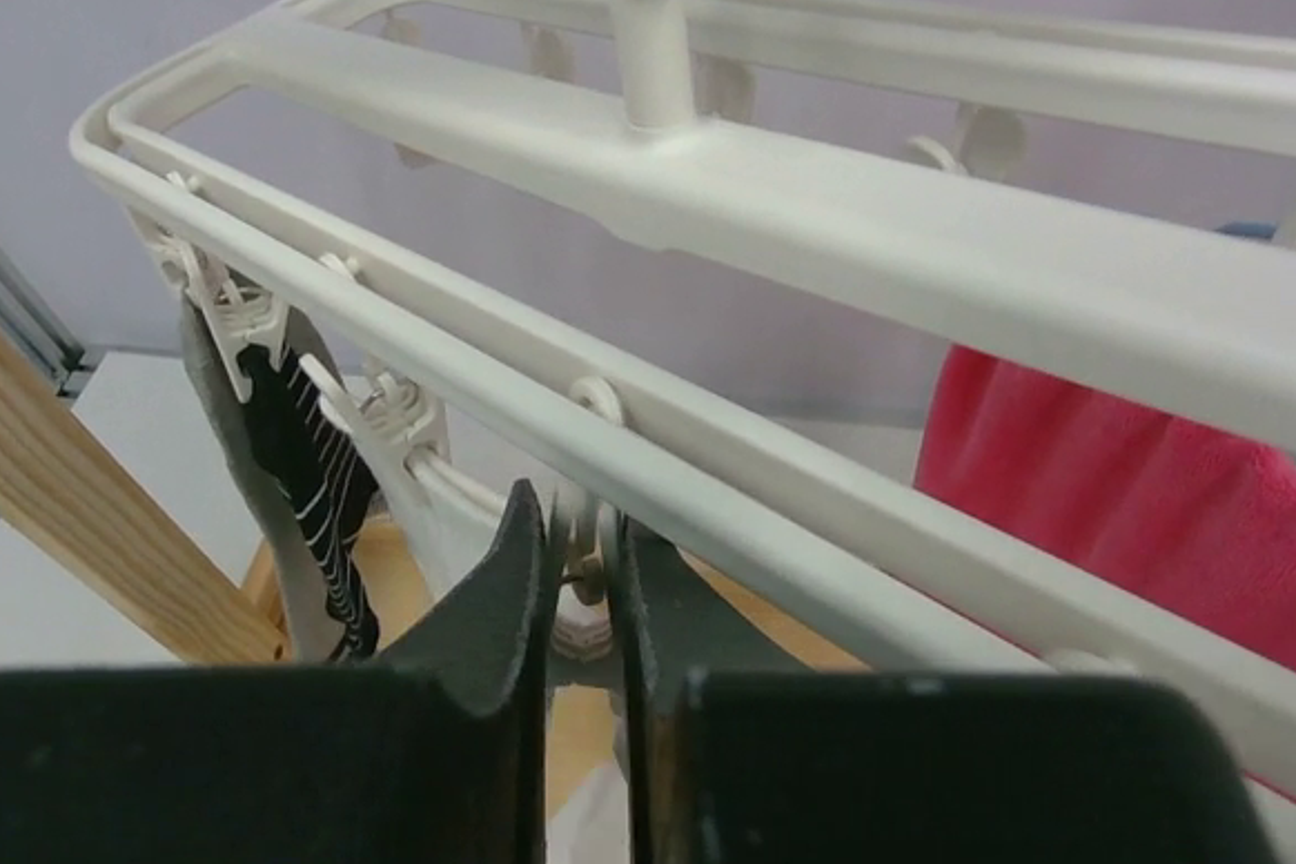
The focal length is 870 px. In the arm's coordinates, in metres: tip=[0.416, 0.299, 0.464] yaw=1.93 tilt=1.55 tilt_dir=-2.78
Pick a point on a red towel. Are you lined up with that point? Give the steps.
Red towel: pixel (1190, 515)
Going straight down, the gripper lands at: (588, 500)
Offset right in the picture: about 0.179 m
Offset up in the picture: about 0.060 m
Picture right, in the arm's axes = (cos(yaw), sin(yaw)) = (cos(1.93), sin(1.93)) = (-0.352, 0.936)
Picture up, in the arm's axes = (-sin(yaw), cos(yaw)) = (-0.936, -0.352)
Move = offset right * picture right + offset up * picture up = 0.179 * (-0.352, 0.936) + 0.060 * (-0.936, -0.352) = (-0.119, 0.146) m
Target = tip + move = (0.416, 0.299) + (-0.119, 0.146) = (0.297, 0.445) m
Distance to move = sqrt((-0.119)^2 + 0.146^2) = 0.188 m
Lined up (within 0.02 m)? 0.188 >= 0.02, so no
